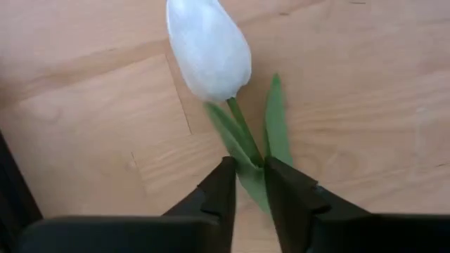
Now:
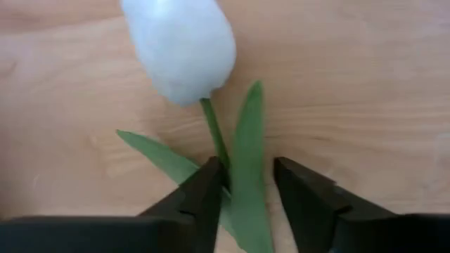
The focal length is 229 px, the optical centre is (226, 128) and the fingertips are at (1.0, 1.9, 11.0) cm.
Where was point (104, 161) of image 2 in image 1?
[142, 181]
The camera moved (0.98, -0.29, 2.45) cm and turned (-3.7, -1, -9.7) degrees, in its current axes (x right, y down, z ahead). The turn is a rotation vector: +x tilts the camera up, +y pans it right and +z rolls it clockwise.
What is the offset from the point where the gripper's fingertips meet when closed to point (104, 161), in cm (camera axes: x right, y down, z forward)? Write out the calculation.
In image 1: (142, 181)
Lens distortion: small
With the camera's turn undone = (142, 181) rotated by (3.7, 1, 9.7) degrees = (141, 151)
Disparity in x = 141 − 104 = 37 px
Pixels from centre = 141 − 226 = -85 px
Depth = (focal length × move right − pixels from centre × move ahead) ÷ disparity = (229 × 0.98 − (-85) × 2.45) ÷ 37 = (224.42 − (-208.25)) ÷ 37 = 432.67 ÷ 37 = 11.7 cm
Right of the camera = (x − centre x) × depth ÷ focal length = (104 − 226) × 11.7 ÷ 229 = -6.2 cm
Down from the camera = (y − centre y) × depth ÷ focal length = (161 − 128) × 11.7 ÷ 229 = 1.7 cm
Offset = (right, down, depth) − fingertips = (-6.2, 1.7, 11.7) − (1.0, 1.9, 11.0) = (-7.2, -0.2, 0.7) cm
Between the fingers? no
